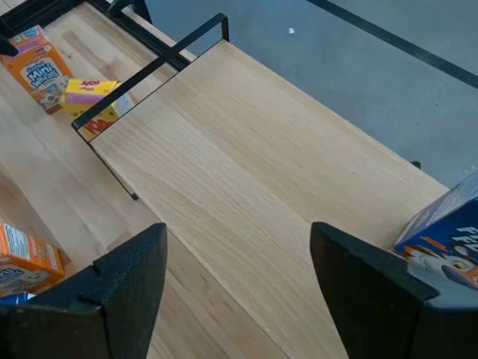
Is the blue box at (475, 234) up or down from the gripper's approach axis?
It's down.
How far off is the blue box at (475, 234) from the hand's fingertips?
Something like 14.0cm.
